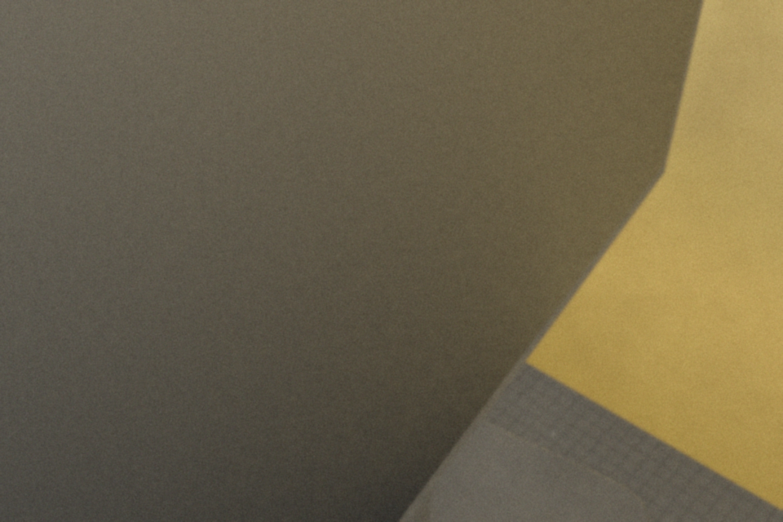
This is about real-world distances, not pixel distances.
<question>what is distance between the spot at pixel (629, 138) and the spot at pixel (481, 398)
A rough figure will do.</question>
<answer>Around 6 inches.</answer>
<question>The spot at pixel (479, 348) and the spot at pixel (85, 50): which one is nearer to the camera?</question>
<answer>The spot at pixel (85, 50).</answer>
<question>By how much does the camera's distance to the spot at pixel (595, 27) exceed its distance to the spot at pixel (6, 358)? A rough figure will do.</question>
<answer>Around 10 inches.</answer>
<question>The spot at pixel (398, 400): more than 10 inches from the lens or not? (Y/N)</question>
<answer>Y.</answer>
<question>Tell me the distance from the viewpoint to the spot at pixel (629, 138). A rough figure will do.</question>
<answer>Around 25 inches.</answer>
<question>Depth to the spot at pixel (481, 398), please. A rough figure will do.</question>
<answer>Around 22 inches.</answer>
